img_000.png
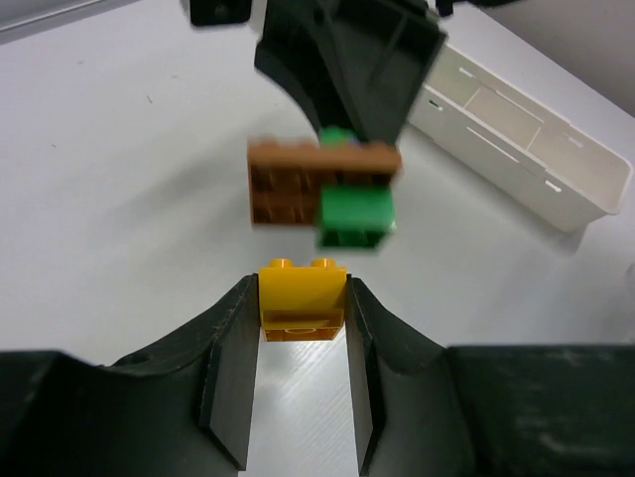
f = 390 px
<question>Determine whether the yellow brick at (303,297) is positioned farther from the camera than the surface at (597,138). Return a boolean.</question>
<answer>False</answer>
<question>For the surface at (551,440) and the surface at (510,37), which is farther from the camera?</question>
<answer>That's the surface at (510,37).</answer>
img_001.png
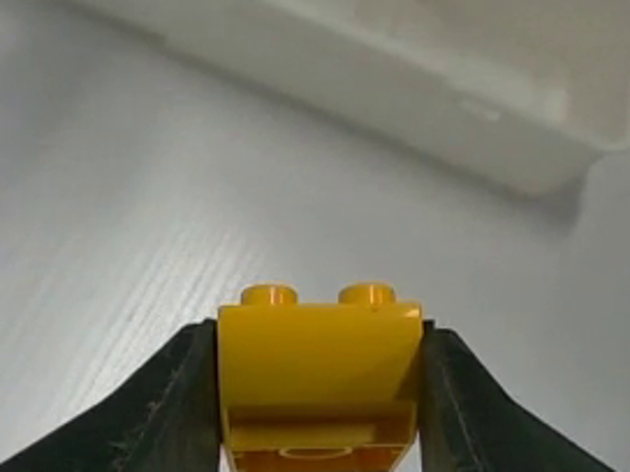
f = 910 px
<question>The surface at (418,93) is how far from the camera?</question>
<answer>Roughly 380mm.</answer>
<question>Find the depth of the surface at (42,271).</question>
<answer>Looks like 346mm.</answer>
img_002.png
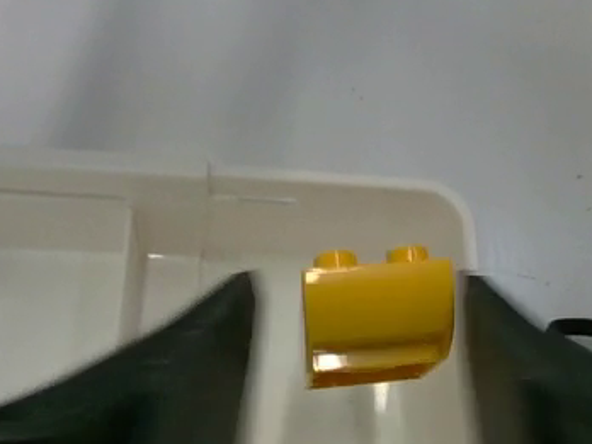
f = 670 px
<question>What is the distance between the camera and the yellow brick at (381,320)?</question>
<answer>About 129mm from the camera.</answer>
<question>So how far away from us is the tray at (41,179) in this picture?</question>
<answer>Around 203mm.</answer>
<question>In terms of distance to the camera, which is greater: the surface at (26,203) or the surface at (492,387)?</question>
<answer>Farther: the surface at (26,203)</answer>
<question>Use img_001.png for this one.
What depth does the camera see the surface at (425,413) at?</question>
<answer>It's 132mm away.</answer>
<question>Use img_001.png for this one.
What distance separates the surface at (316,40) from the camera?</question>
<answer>I'd say 370mm.</answer>
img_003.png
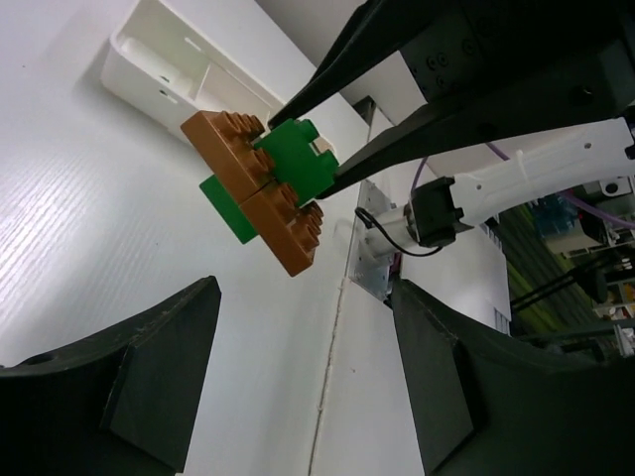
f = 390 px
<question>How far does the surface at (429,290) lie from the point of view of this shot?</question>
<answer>Maybe 722mm.</answer>
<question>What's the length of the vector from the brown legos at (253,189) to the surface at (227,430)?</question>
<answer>I get 312mm.</answer>
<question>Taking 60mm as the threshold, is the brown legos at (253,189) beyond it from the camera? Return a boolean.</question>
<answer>True</answer>
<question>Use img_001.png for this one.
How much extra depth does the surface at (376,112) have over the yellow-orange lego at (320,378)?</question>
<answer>That's about 265mm.</answer>
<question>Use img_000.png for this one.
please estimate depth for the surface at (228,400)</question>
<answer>Depth: 91mm.</answer>
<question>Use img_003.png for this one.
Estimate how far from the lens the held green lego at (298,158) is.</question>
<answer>That's 157mm.</answer>
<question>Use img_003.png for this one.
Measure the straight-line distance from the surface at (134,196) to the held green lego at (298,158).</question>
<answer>Looks like 269mm.</answer>
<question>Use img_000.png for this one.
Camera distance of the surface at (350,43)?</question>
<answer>Looks like 194mm.</answer>
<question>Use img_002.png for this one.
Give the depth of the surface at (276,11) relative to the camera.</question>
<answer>It's 313mm away.</answer>
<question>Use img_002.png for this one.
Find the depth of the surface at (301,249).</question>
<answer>Roughly 243mm from the viewpoint.</answer>
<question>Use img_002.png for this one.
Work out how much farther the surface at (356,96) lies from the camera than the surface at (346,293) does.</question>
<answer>Depth difference is 169mm.</answer>
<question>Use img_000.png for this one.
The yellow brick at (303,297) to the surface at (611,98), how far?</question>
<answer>747mm or so.</answer>
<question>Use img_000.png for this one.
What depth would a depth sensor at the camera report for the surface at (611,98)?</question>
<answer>Depth: 640mm.</answer>
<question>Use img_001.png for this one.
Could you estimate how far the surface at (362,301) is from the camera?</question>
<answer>It's roughly 139mm from the lens.</answer>
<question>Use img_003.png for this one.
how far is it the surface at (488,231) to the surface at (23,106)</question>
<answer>approx 1029mm</answer>
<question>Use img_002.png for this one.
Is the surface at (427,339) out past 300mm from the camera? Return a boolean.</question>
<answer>False</answer>
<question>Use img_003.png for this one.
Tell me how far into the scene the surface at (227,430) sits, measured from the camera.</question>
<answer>Close to 364mm.</answer>
